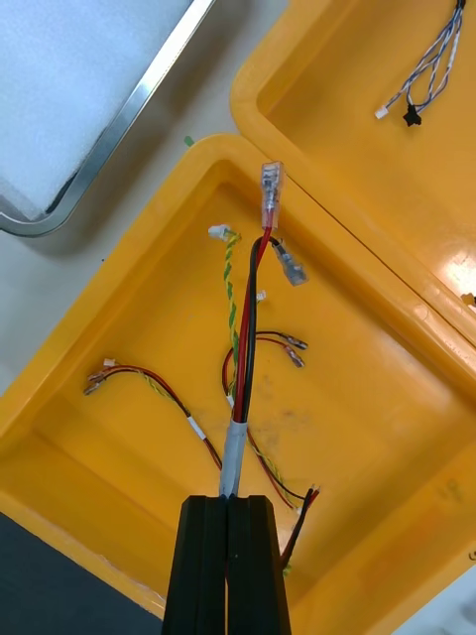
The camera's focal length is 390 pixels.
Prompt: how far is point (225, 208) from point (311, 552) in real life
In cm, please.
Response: approx. 31.6 cm

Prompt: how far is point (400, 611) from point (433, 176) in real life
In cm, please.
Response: approx. 32.9 cm

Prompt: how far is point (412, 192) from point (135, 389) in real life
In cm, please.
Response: approx. 26.5 cm

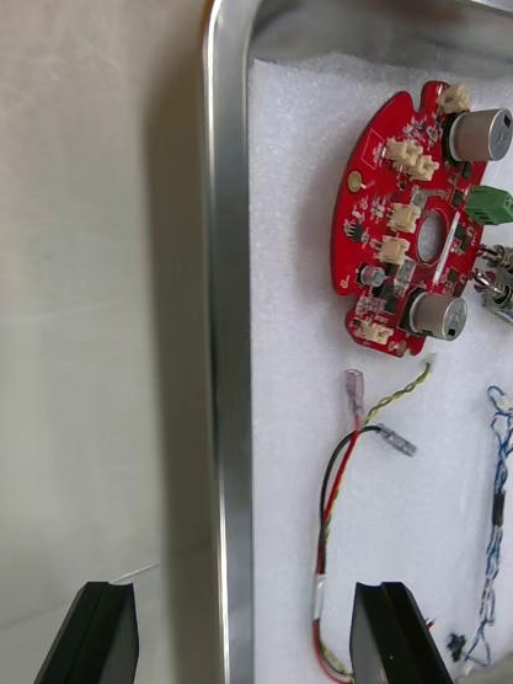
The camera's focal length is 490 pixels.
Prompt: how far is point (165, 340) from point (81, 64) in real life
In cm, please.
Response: approx. 7.6 cm

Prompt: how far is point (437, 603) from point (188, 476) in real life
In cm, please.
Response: approx. 18.9 cm

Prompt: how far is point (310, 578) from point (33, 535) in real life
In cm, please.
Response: approx. 12.4 cm

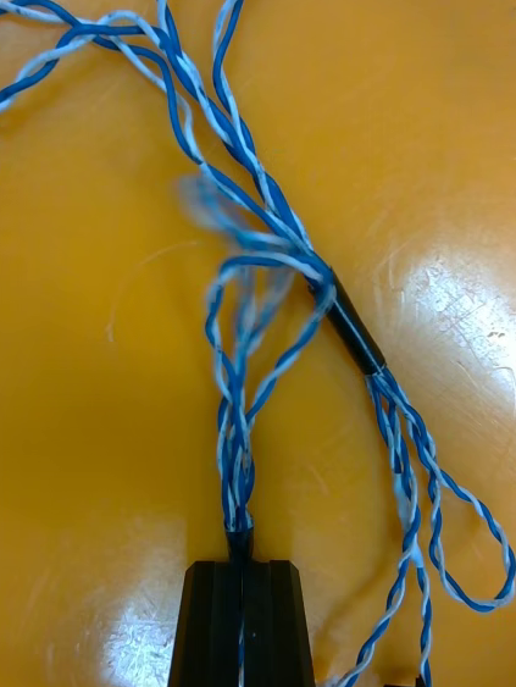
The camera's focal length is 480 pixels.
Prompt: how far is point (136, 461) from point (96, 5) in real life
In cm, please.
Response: approx. 7.6 cm

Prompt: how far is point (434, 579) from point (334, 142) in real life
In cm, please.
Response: approx. 9.4 cm

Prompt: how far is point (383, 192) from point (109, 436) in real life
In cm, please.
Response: approx. 6.6 cm

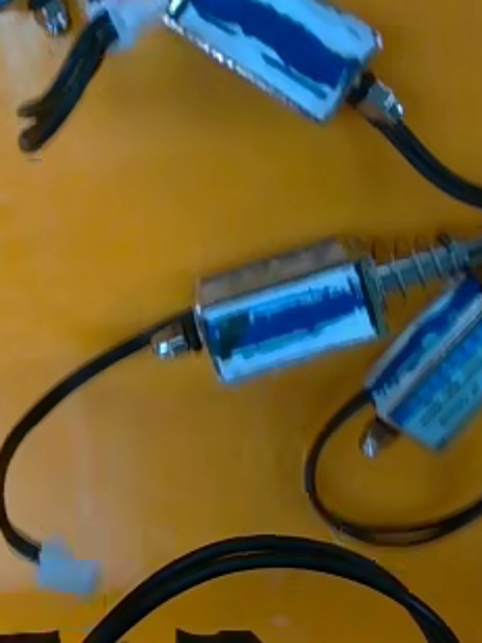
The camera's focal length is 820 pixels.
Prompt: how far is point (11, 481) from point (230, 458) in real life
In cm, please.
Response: approx. 4.5 cm

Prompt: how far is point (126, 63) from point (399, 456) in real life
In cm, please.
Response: approx. 9.3 cm

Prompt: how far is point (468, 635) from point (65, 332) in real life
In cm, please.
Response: approx. 11.1 cm

